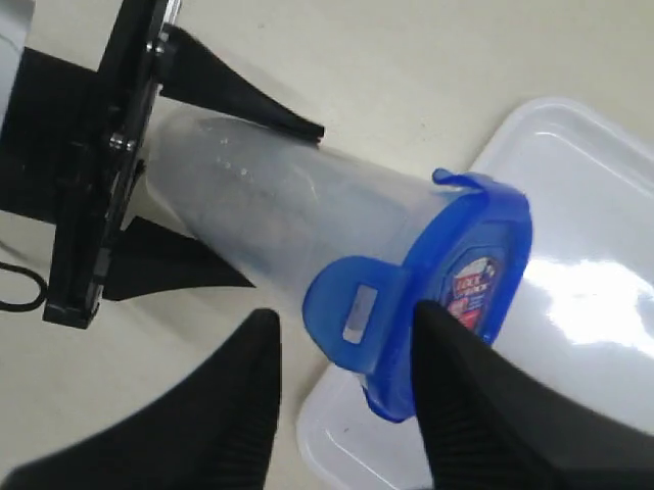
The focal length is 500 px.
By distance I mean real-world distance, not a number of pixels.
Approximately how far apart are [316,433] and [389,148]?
0.569 ft

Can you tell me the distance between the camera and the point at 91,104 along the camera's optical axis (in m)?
0.193

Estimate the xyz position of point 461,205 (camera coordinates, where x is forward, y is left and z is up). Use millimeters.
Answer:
(139, -37, 5)

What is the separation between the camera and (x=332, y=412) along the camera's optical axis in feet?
0.973

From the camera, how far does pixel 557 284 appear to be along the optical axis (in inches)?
11.36

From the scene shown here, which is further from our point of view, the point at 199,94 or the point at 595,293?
the point at 595,293

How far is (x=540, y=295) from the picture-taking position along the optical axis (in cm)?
28.9

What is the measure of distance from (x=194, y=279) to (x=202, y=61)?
3.87 inches

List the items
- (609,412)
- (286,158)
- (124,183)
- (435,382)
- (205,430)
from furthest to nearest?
(609,412), (124,183), (286,158), (435,382), (205,430)

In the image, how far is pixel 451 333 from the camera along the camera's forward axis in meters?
0.097

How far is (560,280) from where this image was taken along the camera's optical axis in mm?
288

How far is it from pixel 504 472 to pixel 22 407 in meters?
0.340

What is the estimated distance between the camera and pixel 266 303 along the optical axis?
304mm

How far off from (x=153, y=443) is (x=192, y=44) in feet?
0.562

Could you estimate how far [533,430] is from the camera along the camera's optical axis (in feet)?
0.209

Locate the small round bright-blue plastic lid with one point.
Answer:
(456, 268)

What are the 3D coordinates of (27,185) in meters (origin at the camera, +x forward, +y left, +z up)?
(0.193, 0.113, 0.015)

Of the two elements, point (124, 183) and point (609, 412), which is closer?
point (124, 183)
